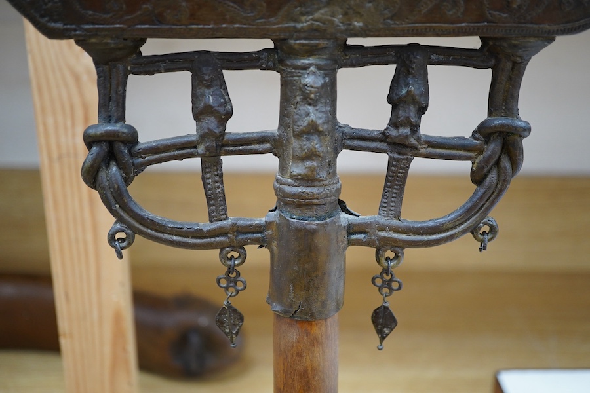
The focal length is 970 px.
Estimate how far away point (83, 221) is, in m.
0.598
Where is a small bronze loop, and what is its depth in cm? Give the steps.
Location: (110, 133)
Opposite edges: (82, 135), (137, 133)
Span in pixels = sqrt((137 - 82)^2 + (135 - 133)^2) = 55 px
Actual span: about 2.6 cm
Distance from the camera = focal length * actual span / span in pixels = 970 * 2.6 / 55 = 45.9 cm
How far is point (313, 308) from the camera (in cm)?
49.0
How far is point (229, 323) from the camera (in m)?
0.510
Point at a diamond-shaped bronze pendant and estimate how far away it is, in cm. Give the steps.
Location: (383, 323)
Opposite edges: (381, 349), (384, 303)
Span in pixels = sqrt((384 - 381)^2 + (349 - 303)^2) = 46 px
Actual span: about 2.4 cm
Distance from the camera = focal length * actual span / span in pixels = 970 * 2.4 / 46 = 50.6 cm
